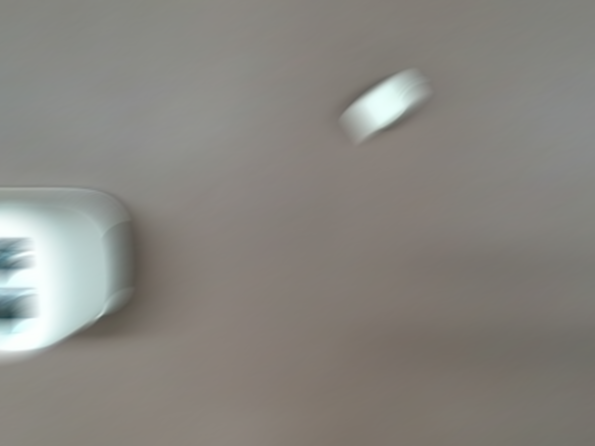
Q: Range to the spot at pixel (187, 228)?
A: approximately 62.9 cm
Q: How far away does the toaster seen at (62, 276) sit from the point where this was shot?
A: approximately 49.1 cm
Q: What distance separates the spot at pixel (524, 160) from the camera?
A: approximately 61.6 cm
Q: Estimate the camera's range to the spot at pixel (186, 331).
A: approximately 63.9 cm
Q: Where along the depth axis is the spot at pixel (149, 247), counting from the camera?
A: approximately 63.2 cm
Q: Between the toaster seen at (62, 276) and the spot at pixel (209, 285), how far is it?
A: approximately 17.6 cm
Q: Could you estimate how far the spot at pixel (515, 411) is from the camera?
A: approximately 63.8 cm
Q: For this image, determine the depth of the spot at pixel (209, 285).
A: approximately 63.4 cm
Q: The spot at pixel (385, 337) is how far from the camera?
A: approximately 63.4 cm
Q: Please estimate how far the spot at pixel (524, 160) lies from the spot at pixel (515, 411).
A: approximately 27.4 cm
